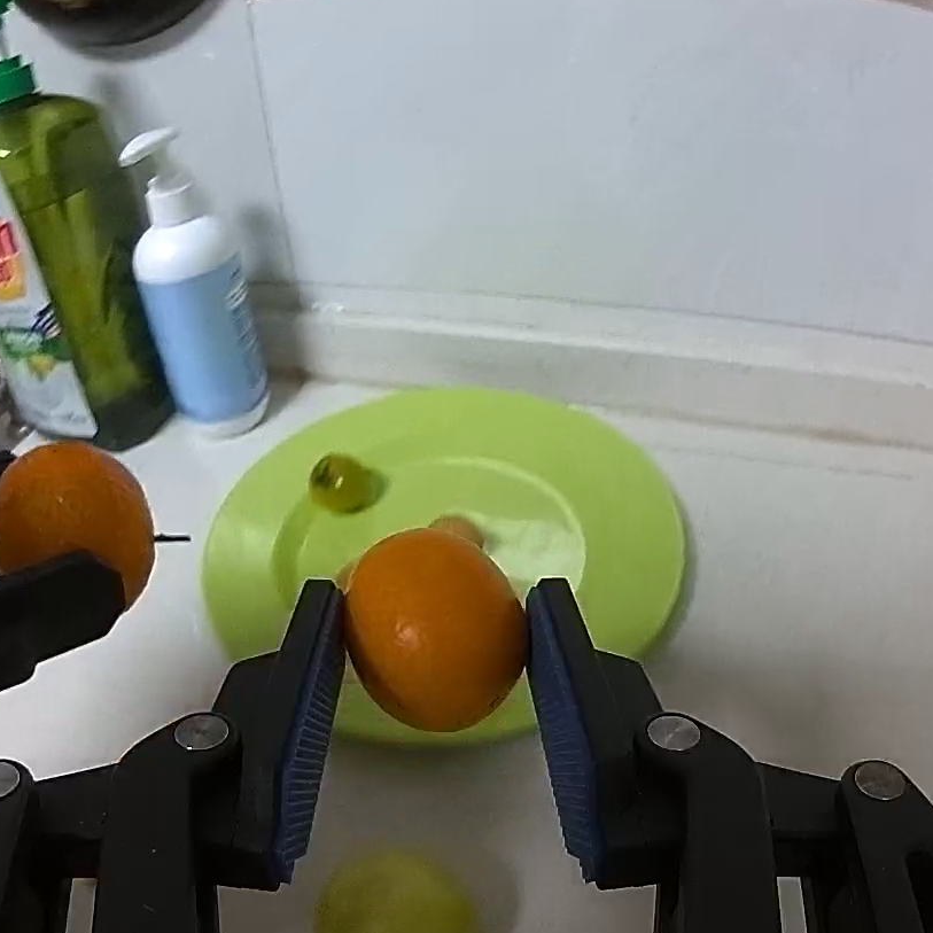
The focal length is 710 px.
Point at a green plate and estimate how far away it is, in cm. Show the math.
Pixel: (606, 490)
Endpoints: (211, 525), (681, 521)
Apparent size = √((681 − 211)² + (525 − 521)²) = 470 px
Actual size ≈ 22.5 cm
Distance from the camera = focal length × actual size ÷ apparent size = 710 × 22.5 ÷ 470 = 34.0 cm
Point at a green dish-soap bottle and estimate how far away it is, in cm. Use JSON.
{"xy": [44, 273], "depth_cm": 35.0}
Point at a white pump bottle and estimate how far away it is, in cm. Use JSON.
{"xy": [200, 319], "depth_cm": 37.8}
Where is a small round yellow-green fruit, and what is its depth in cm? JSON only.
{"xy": [342, 481], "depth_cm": 34.5}
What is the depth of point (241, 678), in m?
0.091
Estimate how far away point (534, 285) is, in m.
0.405
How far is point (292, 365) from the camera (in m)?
0.478
